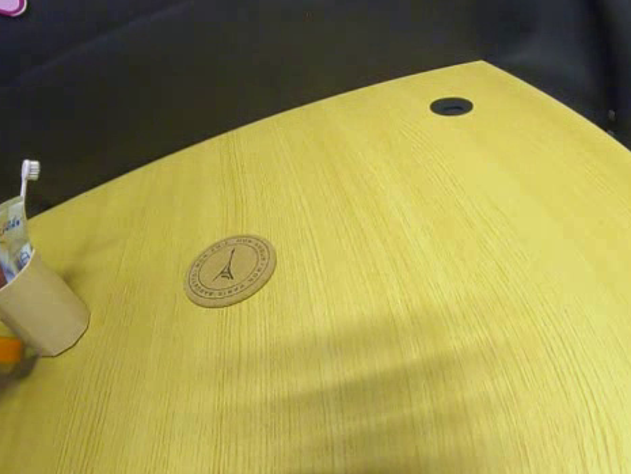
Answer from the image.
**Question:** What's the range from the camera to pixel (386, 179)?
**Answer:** About 43.6 cm.

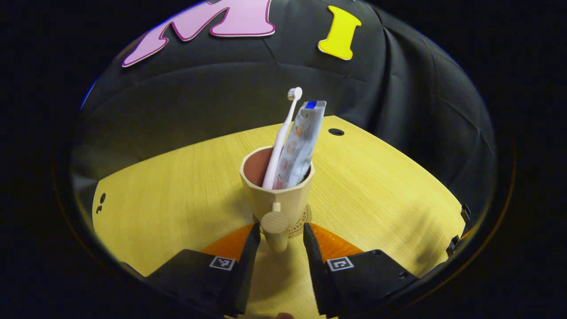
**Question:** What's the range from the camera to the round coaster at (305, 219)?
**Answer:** About 18.9 cm.

